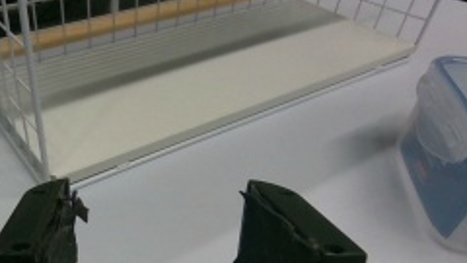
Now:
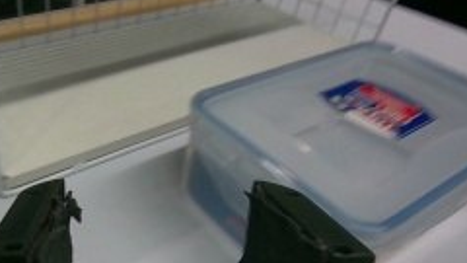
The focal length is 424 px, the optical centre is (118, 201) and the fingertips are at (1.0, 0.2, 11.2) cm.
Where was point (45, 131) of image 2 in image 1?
[89, 133]
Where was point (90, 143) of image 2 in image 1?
[133, 143]
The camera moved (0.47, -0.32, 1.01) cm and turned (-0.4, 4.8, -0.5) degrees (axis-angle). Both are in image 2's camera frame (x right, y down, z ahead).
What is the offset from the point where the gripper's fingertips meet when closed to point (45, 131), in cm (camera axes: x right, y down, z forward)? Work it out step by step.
Match in image 1: (89, 133)
Lens distortion: small
Corrected for the turn = (89, 133) rotated by (0.4, -4.8, 0.5) degrees = (54, 129)
Shift in x = 54 − 45 = 9 px, too small to triangulate
Depth by eye ≈ 29.8 cm
Right of the camera = (x − centre x) × depth / focal length = (45 − 118) × 29.8 / 424 = -5.1 cm
Down from the camera = (y − centre y) × depth / focal length = (131 − 201) × 29.8 / 424 = -4.9 cm
Offset = (right, down, depth) − fingertips = (-5.1, -4.9, 29.8) − (1.0, 0.2, 11.2) = (-6.1, -5.1, 18.6) cm
Would the fingertips close on that exact spot? no
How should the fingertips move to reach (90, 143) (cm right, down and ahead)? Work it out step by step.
Match in image 1: (133, 143)
Lens distortion: small
Corrected for the turn = (133, 143) rotated by (0.4, -4.8, 0.5) degrees = (98, 140)
Shift in x = 98 − 90 = 8 px, too small to triangulate
Depth by eye ≈ 29.3 cm
Right of the camera = (x − centre x) × depth / focal length = (90 − 118) × 29.3 / 424 = -1.9 cm
Down from the camera = (y − centre y) × depth / focal length = (143 − 201) × 29.3 / 424 = -4.0 cm
Offset = (right, down, depth) − fingertips = (-1.9, -4.0, 29.3) − (1.0, 0.2, 11.2) = (-2.9, -4.2, 18.1) cm
Would the fingertips close on that exact spot? no
